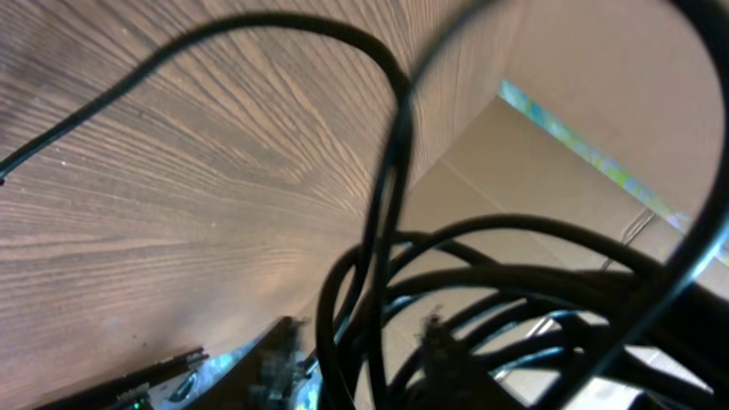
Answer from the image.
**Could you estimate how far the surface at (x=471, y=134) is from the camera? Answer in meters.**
approx. 0.926 meters

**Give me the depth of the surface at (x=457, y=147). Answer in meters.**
approx. 0.929 meters

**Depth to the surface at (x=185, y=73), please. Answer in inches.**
approx. 8.1 inches

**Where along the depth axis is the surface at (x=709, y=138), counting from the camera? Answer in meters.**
approx. 0.552 meters

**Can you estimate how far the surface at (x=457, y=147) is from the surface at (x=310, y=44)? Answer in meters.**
approx. 0.714 meters

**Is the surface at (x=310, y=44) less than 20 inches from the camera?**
yes

